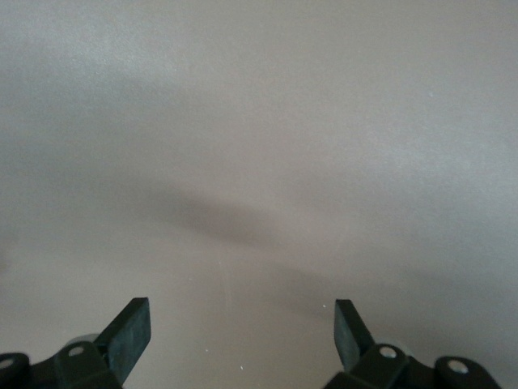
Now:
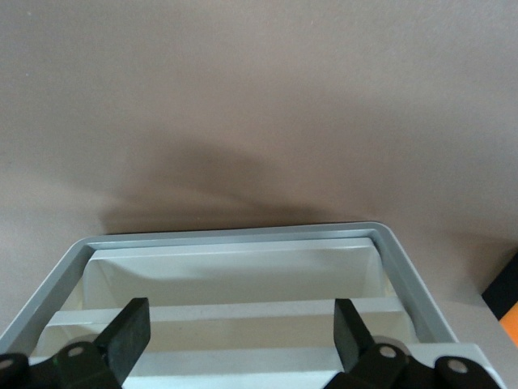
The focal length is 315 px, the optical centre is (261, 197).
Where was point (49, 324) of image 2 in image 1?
out of view
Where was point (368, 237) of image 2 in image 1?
out of view
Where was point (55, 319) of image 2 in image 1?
out of view
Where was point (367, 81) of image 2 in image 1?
out of view
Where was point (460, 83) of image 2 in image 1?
out of view
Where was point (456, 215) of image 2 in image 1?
out of view
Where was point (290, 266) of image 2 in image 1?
out of view
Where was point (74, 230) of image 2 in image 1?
out of view
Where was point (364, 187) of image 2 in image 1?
out of view
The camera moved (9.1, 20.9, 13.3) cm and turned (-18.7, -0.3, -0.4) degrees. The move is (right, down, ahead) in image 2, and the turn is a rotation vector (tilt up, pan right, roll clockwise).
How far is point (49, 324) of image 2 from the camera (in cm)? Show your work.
Match in image 1: out of view, so can't triangulate
Depth by eye ~ 21.6 cm
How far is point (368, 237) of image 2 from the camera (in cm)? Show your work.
Match in image 1: out of view, so can't triangulate
Depth by eye ~ 27.6 cm
